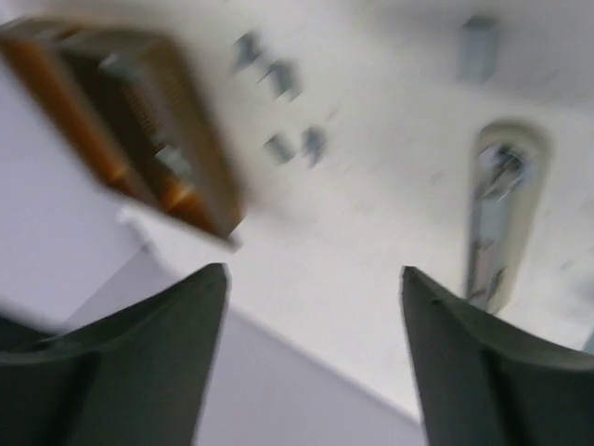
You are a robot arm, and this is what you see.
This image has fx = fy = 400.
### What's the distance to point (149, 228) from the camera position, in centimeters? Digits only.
68.8

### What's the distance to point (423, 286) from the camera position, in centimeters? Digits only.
11.9

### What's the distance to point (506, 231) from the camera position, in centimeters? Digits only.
22.2

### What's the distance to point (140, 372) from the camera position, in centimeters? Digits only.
8.7

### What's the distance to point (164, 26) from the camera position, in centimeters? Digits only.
28.6

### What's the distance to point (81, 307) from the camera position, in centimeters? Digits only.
78.9

